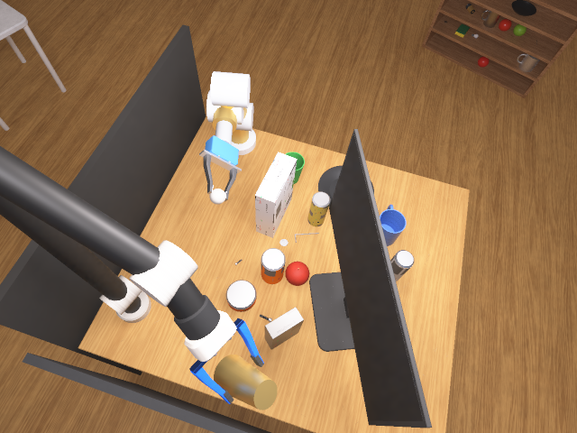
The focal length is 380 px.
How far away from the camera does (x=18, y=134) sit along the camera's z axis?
2.105 metres

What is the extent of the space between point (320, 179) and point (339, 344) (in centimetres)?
52.8

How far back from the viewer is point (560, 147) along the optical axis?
2299mm

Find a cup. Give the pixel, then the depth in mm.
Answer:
(245,382), 629 mm

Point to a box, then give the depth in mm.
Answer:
(283, 327), 910 mm

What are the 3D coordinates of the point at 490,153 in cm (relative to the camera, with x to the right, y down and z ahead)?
(118.3, -36.4, 224.4)

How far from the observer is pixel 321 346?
3.404 ft

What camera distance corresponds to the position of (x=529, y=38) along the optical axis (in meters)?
2.323

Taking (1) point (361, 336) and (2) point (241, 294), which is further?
(2) point (241, 294)

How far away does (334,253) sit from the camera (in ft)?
3.871

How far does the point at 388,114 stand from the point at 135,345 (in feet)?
6.328

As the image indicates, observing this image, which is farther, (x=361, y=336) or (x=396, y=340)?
(x=361, y=336)

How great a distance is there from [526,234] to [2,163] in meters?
2.218

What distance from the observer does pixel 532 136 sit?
232.6cm

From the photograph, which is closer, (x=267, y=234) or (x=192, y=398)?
(x=267, y=234)

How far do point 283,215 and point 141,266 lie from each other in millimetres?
718

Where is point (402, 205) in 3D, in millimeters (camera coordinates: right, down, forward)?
(380, -36, 1276)

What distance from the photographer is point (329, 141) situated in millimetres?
2216

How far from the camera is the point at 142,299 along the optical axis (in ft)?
3.419

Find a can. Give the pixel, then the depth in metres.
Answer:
(401, 263), 1.031 metres
